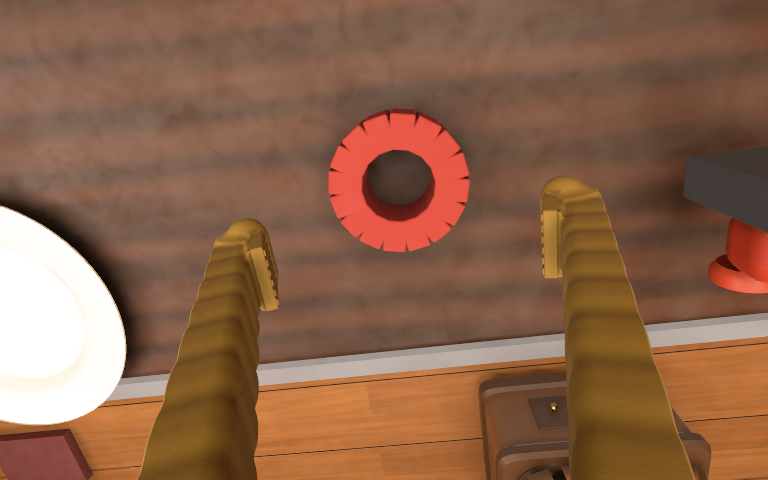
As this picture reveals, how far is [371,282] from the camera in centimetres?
42.2

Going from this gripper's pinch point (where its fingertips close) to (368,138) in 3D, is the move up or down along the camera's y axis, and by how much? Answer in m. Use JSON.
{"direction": "up", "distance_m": 0.072}

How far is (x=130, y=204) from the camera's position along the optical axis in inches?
15.91

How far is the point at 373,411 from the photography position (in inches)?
57.51

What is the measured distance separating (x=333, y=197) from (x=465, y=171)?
0.104 m

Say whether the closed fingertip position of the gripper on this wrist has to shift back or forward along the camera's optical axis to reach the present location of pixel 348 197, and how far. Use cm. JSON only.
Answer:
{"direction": "forward", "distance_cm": 10.8}

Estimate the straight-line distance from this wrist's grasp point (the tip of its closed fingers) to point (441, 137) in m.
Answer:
0.119

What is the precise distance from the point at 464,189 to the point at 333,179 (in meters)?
0.102

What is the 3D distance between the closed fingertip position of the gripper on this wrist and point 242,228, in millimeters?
83

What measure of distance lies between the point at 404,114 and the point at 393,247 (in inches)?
4.14

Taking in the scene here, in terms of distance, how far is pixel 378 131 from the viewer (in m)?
0.322

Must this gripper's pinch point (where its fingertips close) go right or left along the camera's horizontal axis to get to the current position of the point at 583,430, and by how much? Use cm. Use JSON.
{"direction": "right", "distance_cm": 2.7}

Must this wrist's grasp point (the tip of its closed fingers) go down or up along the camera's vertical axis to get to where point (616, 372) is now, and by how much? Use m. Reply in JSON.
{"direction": "down", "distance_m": 0.031}

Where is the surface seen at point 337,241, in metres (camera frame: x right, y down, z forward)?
(-0.044, 0.001, 0.408)

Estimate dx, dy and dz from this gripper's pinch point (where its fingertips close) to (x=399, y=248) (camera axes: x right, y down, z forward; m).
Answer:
(0.002, 0.011, 0.121)

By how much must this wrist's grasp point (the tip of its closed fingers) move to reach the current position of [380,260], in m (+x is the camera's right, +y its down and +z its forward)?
(-0.014, 0.023, 0.180)

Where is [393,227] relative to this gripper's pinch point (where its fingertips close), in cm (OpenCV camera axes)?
(-0.3, -0.6, 11.5)

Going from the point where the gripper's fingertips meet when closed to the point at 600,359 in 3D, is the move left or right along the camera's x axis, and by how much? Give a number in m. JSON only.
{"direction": "right", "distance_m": 0.038}

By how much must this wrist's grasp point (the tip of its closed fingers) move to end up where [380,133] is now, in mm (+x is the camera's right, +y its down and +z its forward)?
(-13, -76, 89)

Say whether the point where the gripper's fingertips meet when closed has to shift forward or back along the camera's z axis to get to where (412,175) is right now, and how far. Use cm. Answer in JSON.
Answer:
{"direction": "forward", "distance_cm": 15.0}
